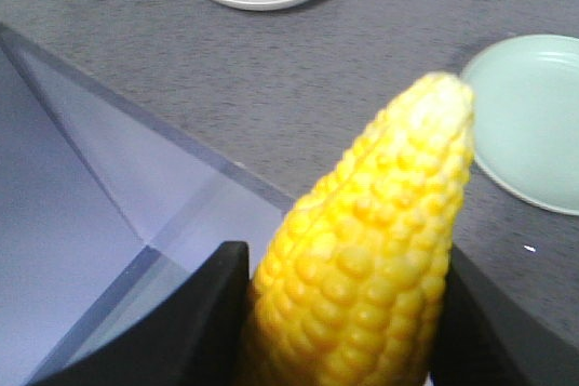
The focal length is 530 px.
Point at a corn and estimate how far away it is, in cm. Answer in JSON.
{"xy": [346, 291], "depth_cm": 9.3}
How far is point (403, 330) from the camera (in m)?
0.096
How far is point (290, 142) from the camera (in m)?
0.491
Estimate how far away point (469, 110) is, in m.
0.108
